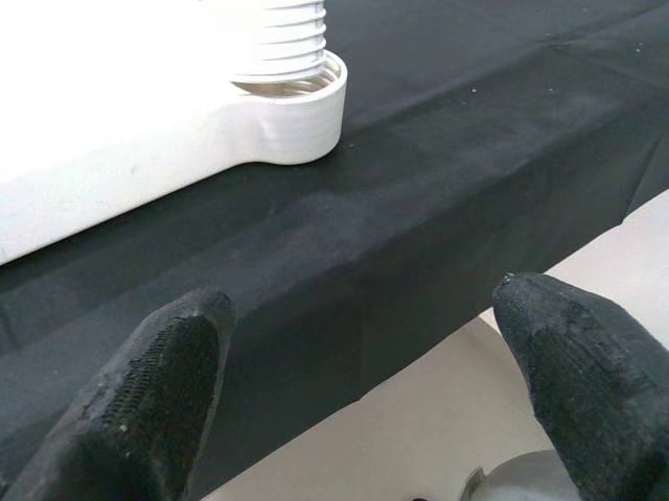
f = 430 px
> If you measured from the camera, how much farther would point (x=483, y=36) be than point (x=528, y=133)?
8.7 centimeters
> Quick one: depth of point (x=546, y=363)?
7.8 centimeters
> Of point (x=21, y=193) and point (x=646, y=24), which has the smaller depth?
Point (x=21, y=193)
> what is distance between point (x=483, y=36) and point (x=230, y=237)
26.2 centimeters
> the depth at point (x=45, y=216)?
16.3 centimeters
